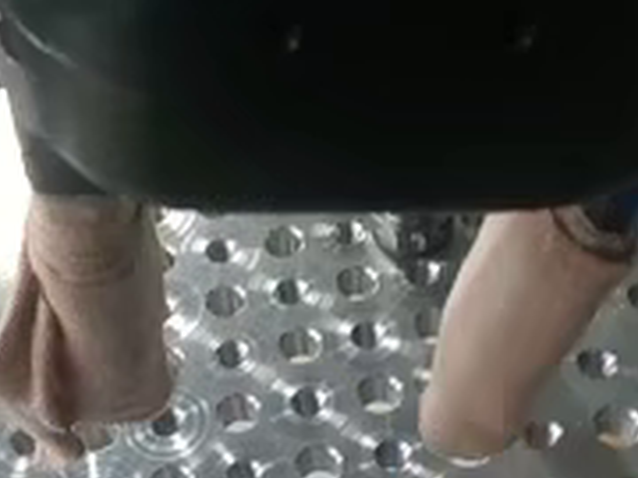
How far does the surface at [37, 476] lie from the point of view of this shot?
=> 20.3 centimeters
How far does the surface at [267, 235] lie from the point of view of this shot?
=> 24.0 centimeters
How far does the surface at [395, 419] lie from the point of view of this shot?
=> 20.8 centimeters
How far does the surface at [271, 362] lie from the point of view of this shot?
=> 21.8 centimeters
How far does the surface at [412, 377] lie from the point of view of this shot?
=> 21.4 centimeters
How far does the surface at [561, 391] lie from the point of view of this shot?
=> 21.1 centimeters
